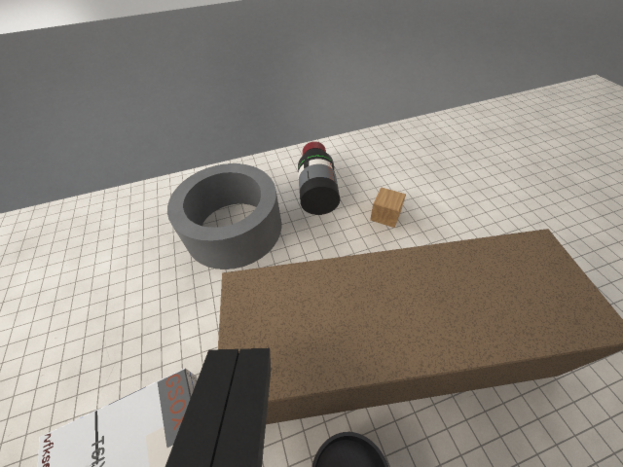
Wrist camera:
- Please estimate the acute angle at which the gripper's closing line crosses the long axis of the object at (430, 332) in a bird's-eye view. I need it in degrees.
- 6°
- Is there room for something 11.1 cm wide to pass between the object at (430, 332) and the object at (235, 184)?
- no
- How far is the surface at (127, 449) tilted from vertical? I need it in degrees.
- 90°
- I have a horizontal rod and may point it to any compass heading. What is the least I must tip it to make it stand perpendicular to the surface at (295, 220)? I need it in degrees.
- 90°
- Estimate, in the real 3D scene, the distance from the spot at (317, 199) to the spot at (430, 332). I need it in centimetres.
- 18.5 cm
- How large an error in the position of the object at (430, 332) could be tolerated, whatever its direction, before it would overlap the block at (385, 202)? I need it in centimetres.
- 7.8 cm
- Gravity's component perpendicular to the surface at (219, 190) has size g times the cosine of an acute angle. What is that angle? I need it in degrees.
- 90°
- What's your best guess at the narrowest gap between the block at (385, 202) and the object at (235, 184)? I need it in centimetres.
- 9.8 cm
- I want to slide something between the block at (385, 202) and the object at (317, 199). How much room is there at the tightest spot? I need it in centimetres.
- 3.5 cm
